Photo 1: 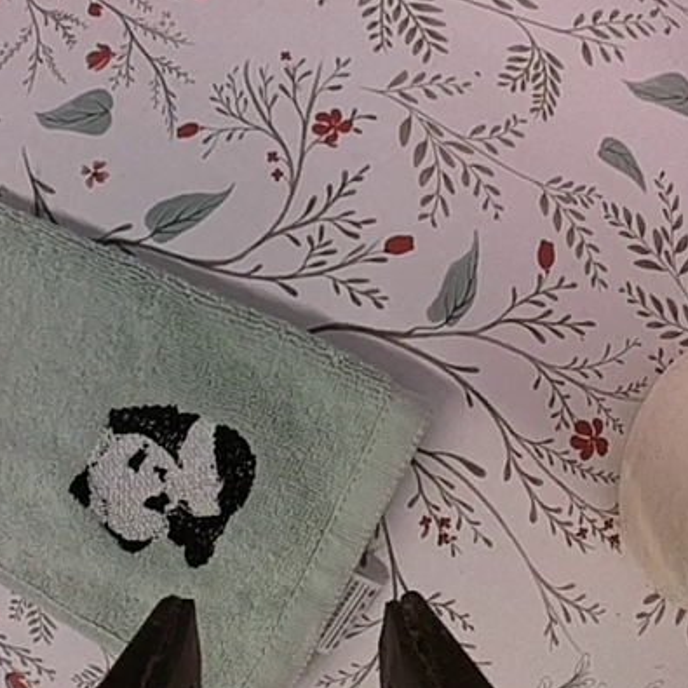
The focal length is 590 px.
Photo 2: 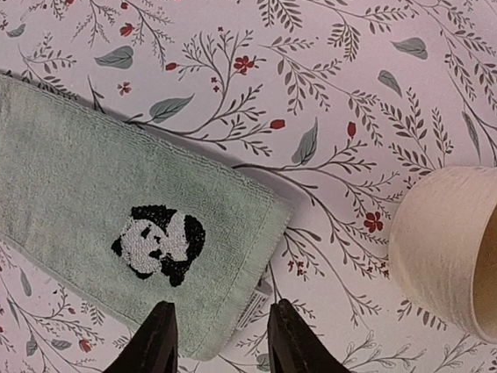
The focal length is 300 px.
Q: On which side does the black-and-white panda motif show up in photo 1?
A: Left.
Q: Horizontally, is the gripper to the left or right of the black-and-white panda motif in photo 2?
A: Right.
